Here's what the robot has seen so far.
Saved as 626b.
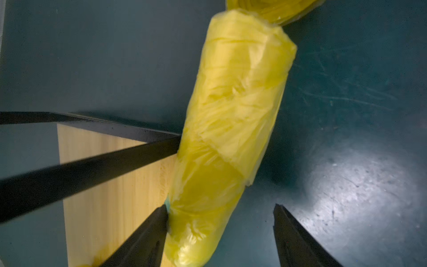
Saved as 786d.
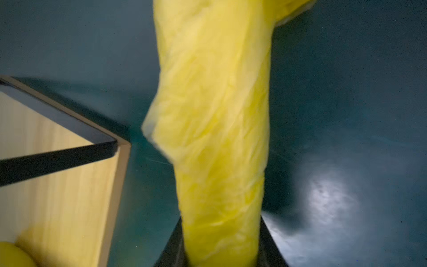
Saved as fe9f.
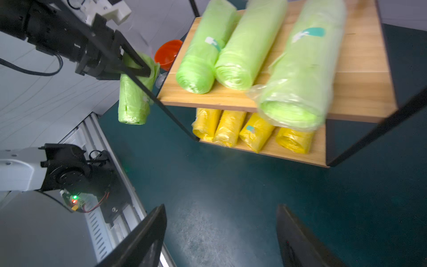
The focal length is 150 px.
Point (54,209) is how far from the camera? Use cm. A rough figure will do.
Looks like 43 cm.

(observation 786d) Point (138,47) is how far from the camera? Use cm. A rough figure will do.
That's 12 cm.

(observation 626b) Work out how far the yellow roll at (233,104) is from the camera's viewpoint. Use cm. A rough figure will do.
Maybe 8 cm.

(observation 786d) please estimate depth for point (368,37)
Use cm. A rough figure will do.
About 8 cm.

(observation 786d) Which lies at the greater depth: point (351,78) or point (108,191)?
Looks like point (108,191).

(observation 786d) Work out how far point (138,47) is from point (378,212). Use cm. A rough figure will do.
They're about 19 cm apart.

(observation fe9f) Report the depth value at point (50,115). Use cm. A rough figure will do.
The camera is 51 cm from point (50,115).

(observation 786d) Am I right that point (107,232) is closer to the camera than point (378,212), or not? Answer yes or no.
no

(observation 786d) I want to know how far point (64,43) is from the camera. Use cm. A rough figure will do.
Looks like 15 cm.

